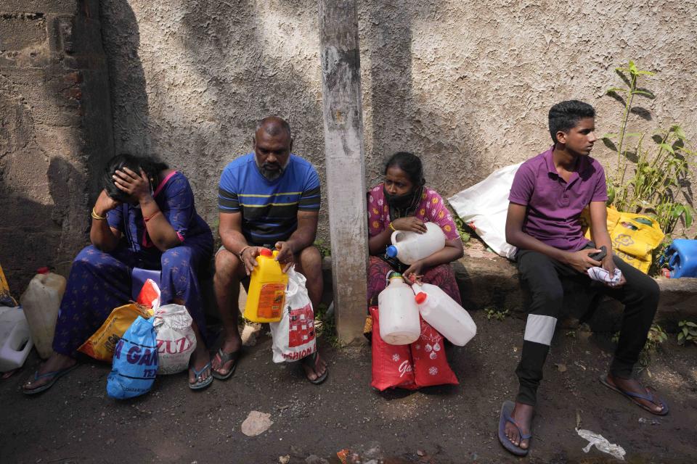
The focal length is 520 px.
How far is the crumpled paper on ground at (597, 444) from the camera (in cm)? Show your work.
Endpoints: (575, 428), (624, 459)
True size ≈ 29.5 cm
Apparent size = √((624 - 575)² + (459 - 428)²) = 58 px
Distance from the camera = focal length · true size / apparent size = 520 · 29.5 / 58 = 264.5 cm
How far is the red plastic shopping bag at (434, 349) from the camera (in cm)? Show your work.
Endpoints: (423, 319), (431, 386)
True size ≈ 38.1 cm
Apparent size = √((431 - 423)² + (386 - 319)²) = 67 px
Distance from the camera = focal length · true size / apparent size = 520 · 38.1 / 67 = 295.7 cm
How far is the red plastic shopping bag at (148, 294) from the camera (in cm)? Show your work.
Endpoints: (149, 278), (149, 309)
True size ≈ 18.9 cm
Apparent size = 309 - 278 = 31 px
Distance from the camera = focal length · true size / apparent size = 520 · 18.9 / 31 = 317.0 cm
